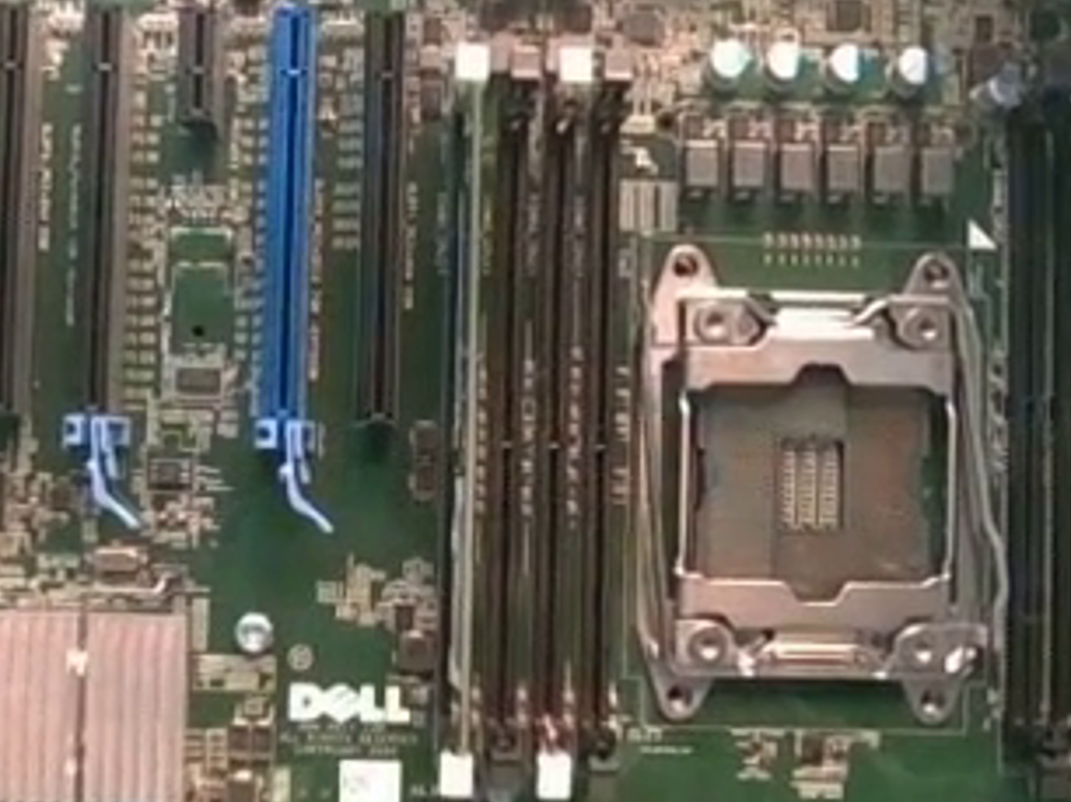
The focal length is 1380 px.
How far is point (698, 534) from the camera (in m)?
0.303
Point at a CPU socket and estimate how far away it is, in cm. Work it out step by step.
Pixel: (799, 446)
Opposite edges: (812, 292), (812, 681)
Size in the image = 681 − 292 = 389 px
Actual size ≈ 8.5 cm
Depth = focal length × actual size / size in the image = 1380 × 8.5 / 389 = 30.2 cm
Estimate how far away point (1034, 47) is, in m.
0.312
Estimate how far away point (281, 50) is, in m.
0.300
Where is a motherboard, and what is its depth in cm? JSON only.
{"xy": [519, 355], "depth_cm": 30.6}
